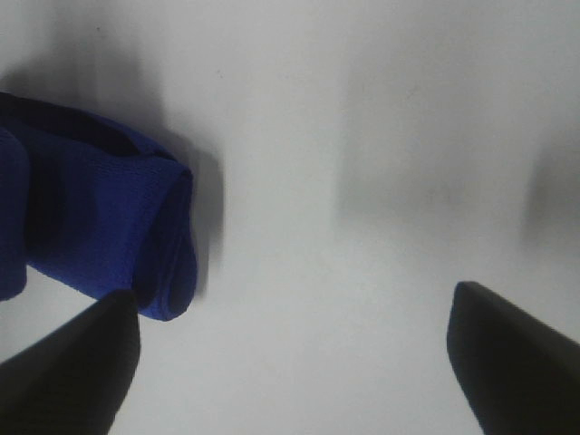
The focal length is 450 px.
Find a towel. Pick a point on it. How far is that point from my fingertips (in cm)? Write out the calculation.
Where the fingertips would meet: at (290, 319), depth ≈ 12.0 cm
Towel: at (107, 222), depth ≈ 19.0 cm
Ahead = object depth − fingertip depth = 19.0 − 12.0 = 7.0 cm
Right of the fingertips ≈ -7.6 cm
Down from the fingertips ≈ -2.3 cm
Straight-line distance = √(ahead² + right² + down²) = √(7.0² + (-7.6)² + (-2.3)²) = 10.6 cm
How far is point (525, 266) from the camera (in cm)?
15.5
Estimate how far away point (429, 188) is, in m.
0.165
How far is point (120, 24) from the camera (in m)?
0.211
